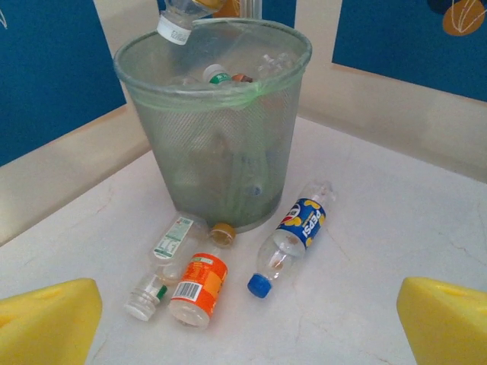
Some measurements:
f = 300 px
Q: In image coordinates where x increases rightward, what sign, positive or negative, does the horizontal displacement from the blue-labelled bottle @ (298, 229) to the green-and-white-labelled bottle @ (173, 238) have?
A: negative
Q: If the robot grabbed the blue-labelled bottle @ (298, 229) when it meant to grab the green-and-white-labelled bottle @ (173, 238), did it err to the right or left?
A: right
